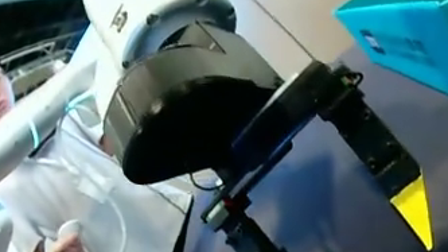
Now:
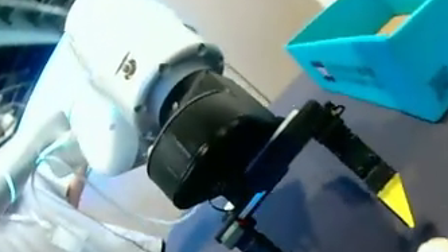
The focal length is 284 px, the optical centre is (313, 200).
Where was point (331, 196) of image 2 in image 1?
[360, 181]
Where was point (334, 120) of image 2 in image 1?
[344, 91]
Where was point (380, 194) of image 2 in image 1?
[393, 200]
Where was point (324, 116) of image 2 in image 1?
[331, 84]
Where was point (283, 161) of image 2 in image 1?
[275, 140]
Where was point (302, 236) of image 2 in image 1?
[320, 220]
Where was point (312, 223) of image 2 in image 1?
[334, 208]
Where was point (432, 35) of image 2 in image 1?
out of view
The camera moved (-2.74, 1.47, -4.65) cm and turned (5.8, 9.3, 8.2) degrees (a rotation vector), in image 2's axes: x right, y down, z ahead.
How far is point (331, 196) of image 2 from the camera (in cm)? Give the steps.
Same point in image 1: (360, 181)
Lens distortion: small
Without the rotation = (360, 181) rotated by (-5.8, -9.3, -8.2) degrees = (312, 207)
Parallax in x = 312 − 331 = -19 px
Pixels from centre = 312 − 313 = -1 px
Depth = (focal length × move right − pixels from centre × move ahead) ÷ parallax = (284 × (-2.74) − (-1) × (-4.65)) ÷ (-19) = (-778.16 − 4.65) ÷ (-19) = -782.81 ÷ (-19) = 41.2 cm
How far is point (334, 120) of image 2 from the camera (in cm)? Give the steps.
Same point in image 1: (344, 91)
Lens distortion: too large to triangulate
Depth by eye ≈ 17.9 cm
